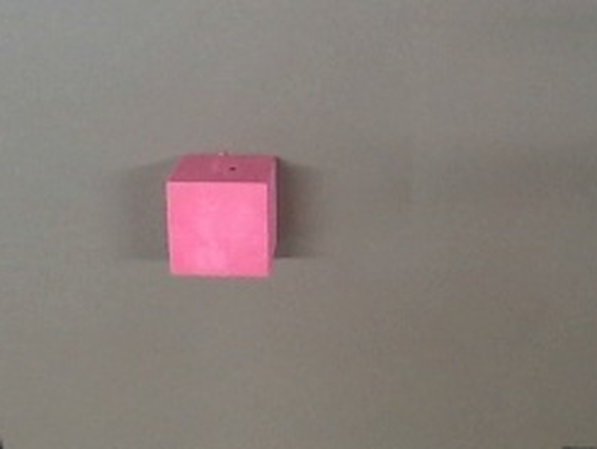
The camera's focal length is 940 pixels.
(1) Not the length, the width: how wide is the red-pink cube at (222,217) (cm)? Number only.
Solution: 6.6
(2) What's the distance to the red-pink cube at (222,217) from the camera position (cm)? Number only.
Solution: 55.8
